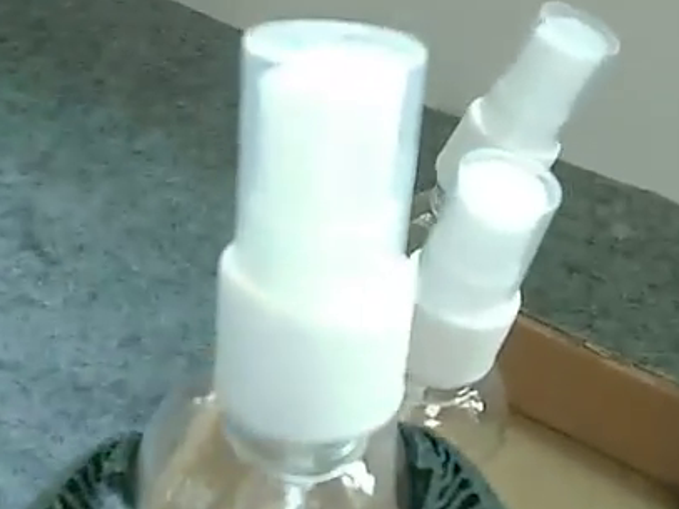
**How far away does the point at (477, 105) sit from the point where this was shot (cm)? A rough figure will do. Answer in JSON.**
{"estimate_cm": 17}

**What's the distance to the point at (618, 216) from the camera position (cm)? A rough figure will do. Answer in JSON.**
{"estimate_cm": 35}

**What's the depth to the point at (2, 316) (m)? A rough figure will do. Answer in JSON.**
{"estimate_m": 0.27}

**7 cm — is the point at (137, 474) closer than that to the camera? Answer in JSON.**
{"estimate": false}

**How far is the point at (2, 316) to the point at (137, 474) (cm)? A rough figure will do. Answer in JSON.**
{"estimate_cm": 19}

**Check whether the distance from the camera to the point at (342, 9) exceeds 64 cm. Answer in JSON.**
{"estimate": false}

